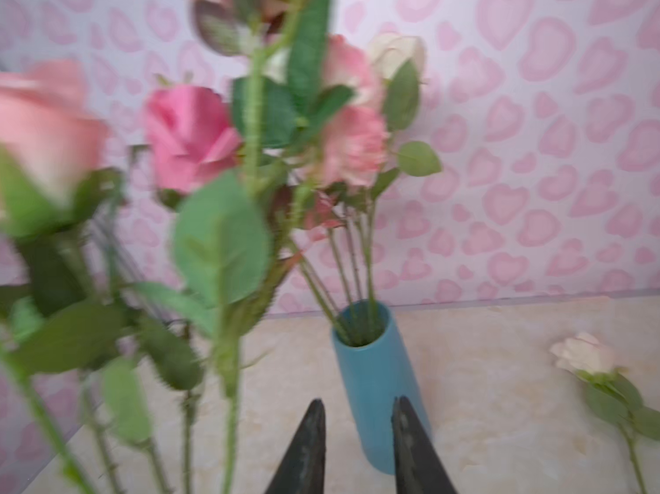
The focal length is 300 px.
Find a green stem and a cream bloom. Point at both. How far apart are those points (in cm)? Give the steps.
Green stem: at (629, 436), depth ≈ 36.1 cm
Cream bloom: at (582, 353), depth ≈ 41.5 cm
Offset in the image plane ≈ 7.9 cm
Depth offset = 41.5 - 36.1 = 5.4 cm
Total distance = √(offset in the image plane² + depth offset²) = √(7.9² + 5.4²) = 9.6 cm
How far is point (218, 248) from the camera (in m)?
0.109
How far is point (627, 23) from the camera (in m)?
0.387
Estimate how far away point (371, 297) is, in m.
0.338
